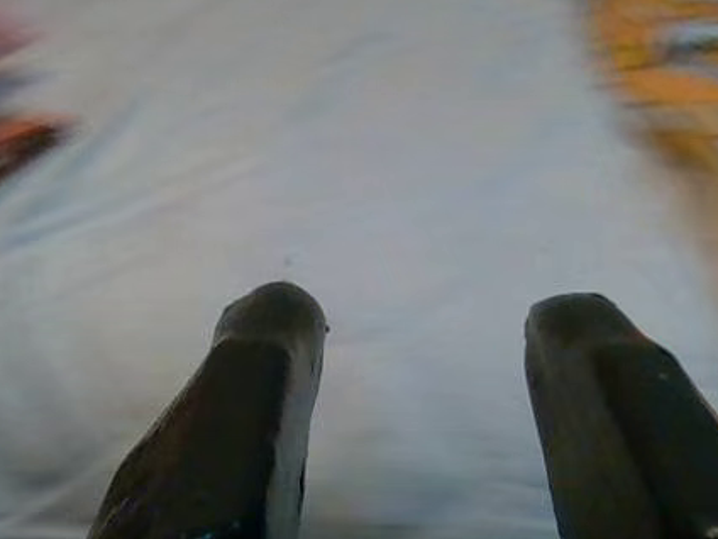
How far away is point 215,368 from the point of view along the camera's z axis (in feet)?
0.247

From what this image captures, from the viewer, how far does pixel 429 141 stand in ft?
1.761

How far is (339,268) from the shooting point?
410mm

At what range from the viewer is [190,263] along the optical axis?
41.5 cm

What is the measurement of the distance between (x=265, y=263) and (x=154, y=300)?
0.219 feet

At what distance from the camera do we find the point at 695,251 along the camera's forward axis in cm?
41.0

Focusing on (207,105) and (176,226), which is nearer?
(176,226)

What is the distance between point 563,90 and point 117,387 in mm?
457

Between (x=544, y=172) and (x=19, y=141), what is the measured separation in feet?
1.281

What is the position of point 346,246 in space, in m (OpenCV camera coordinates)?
(-0.008, -0.014, 0.426)

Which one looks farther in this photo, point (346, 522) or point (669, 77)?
point (669, 77)

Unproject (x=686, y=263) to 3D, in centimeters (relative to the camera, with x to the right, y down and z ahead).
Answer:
(19.3, -0.3, 40.2)

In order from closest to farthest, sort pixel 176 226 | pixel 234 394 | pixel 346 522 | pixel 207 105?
1. pixel 234 394
2. pixel 346 522
3. pixel 176 226
4. pixel 207 105

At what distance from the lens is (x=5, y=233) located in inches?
17.12

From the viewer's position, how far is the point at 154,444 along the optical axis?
0.066m

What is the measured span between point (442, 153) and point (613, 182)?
12.5 centimetres

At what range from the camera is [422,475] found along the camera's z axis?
0.346m
